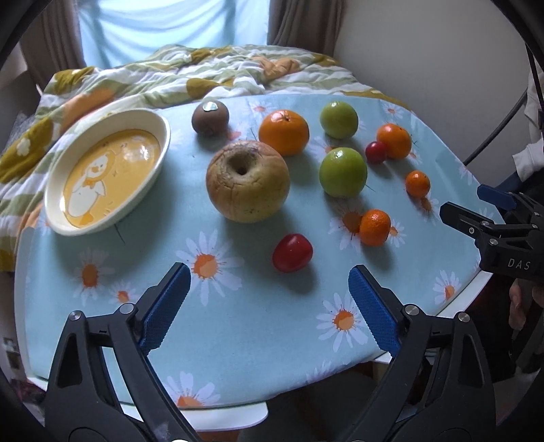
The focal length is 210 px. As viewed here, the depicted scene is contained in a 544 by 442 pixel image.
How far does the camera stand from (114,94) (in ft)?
1.899

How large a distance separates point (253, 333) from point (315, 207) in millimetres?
137

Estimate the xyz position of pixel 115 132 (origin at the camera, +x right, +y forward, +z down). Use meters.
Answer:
(-0.237, 0.239, -0.116)

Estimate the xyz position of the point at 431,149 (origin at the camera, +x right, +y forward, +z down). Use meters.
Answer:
(0.303, 0.295, -0.110)

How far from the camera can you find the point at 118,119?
0.763ft

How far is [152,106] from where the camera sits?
57.0 cm

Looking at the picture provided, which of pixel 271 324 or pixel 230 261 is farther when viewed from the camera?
pixel 230 261

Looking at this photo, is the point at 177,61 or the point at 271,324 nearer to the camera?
the point at 271,324

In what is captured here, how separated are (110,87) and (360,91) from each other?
0.988m

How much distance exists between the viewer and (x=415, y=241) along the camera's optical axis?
0.671 feet

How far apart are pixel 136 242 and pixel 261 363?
16.0cm

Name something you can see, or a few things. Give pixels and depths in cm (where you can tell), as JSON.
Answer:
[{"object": "glossy oval cream dish", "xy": [58, 218]}, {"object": "fuzzy brown kiwi", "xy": [210, 115], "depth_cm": 23.4}]

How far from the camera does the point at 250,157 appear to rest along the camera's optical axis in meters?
0.162

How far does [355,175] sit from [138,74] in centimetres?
94.3

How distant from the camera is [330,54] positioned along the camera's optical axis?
1.123 meters

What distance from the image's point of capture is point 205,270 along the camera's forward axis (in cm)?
17.1

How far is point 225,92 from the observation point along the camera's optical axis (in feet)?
1.682

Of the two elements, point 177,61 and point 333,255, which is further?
point 177,61
